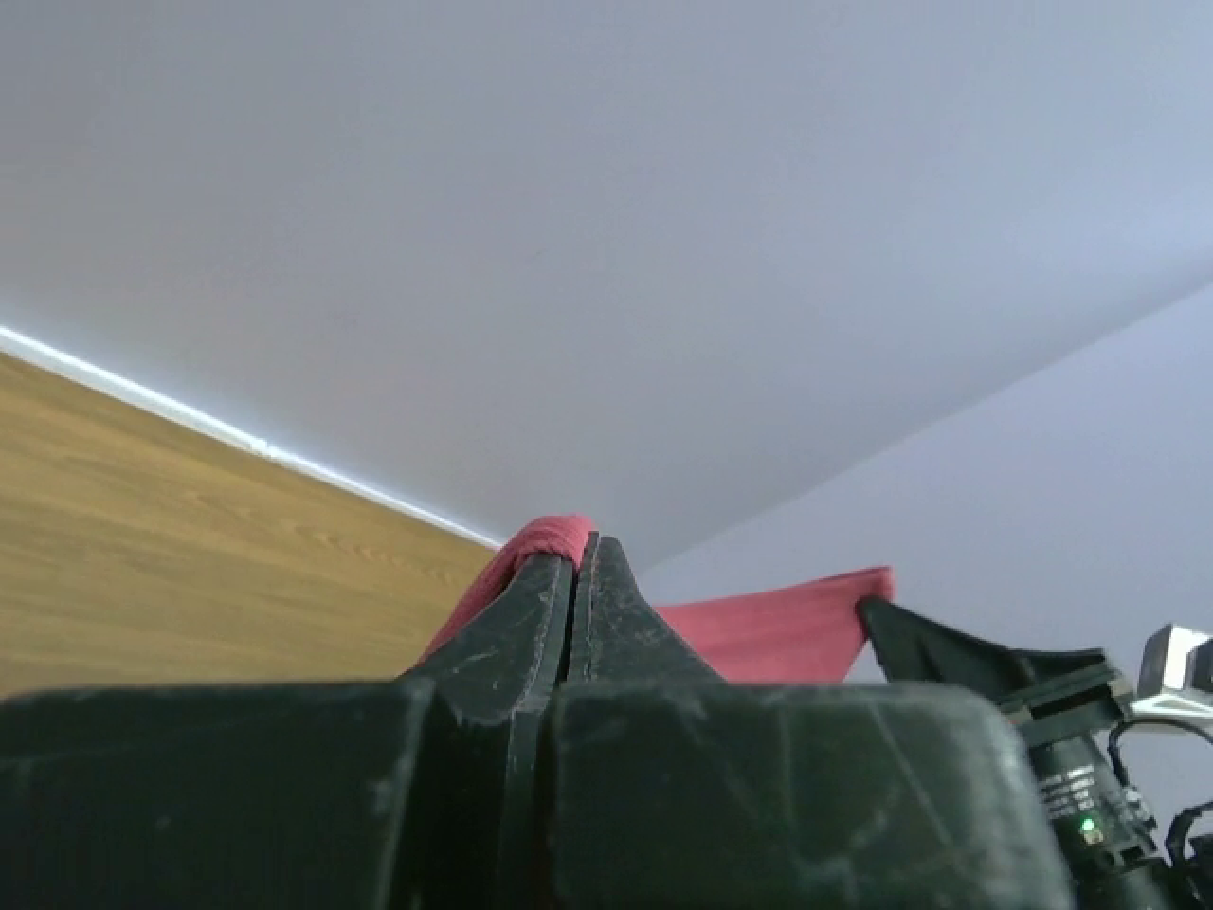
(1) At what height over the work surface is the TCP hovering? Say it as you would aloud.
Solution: eighteen inches
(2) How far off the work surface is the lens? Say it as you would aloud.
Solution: twenty-one inches
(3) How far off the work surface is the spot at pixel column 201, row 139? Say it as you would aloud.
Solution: nine inches
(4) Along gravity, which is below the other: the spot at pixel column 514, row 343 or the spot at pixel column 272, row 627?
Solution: the spot at pixel column 272, row 627
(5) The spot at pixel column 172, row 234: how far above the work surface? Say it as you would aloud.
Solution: six inches
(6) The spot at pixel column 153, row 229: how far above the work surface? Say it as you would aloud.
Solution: six inches
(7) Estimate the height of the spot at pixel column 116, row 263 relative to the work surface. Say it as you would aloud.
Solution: four inches
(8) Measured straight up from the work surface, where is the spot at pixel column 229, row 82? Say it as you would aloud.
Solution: eleven inches
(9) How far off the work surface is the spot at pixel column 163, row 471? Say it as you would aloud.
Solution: zero inches
